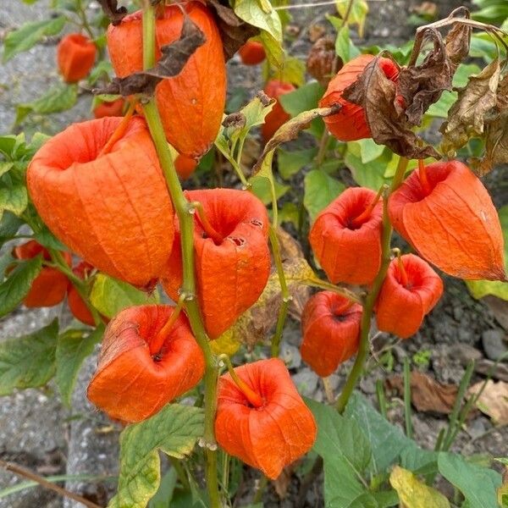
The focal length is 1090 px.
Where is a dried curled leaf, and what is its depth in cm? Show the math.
Location: (409, 91)
Edge pixels: (373, 139), (461, 24)
Span in pixels = √((461 - 373)² + (139 - 24)²) = 145 px
Real span ≈ 5.1 cm
Depth = focal length × real span / span in pixels = 1090 × 5.1 / 145 = 38.3 cm
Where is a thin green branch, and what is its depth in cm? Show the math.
Location: (372, 295)
Edge pixels: (342, 411), (403, 157)
Span in pixels = √((403 - 342)² + (411 - 157)²) = 261 px
Real span ≈ 11.8 cm
Depth = focal length × real span / span in pixels = 1090 × 11.8 / 261 = 49.3 cm
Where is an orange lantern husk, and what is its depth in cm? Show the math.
Location: (105, 198)
Edge pixels: (64, 130), (156, 278)
Span in pixels = √((156 - 64)² + (278 - 130)²) = 174 px
Real span ≈ 5.6 cm
Depth = focal length × real span / span in pixels = 1090 × 5.6 / 174 = 35.1 cm
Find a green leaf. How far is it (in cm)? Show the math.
Location: (73, 357)
Edge pixels: (62, 399), (83, 330)
Span in pixels = √((83 - 62)² + (399 - 330)²) = 72 px
Real span ≈ 3.7 cm
Depth = focal length × real span / span in pixels = 1090 × 3.7 / 72 = 56.0 cm
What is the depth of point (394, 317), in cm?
47.7
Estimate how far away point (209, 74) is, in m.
0.360
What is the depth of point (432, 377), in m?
0.719
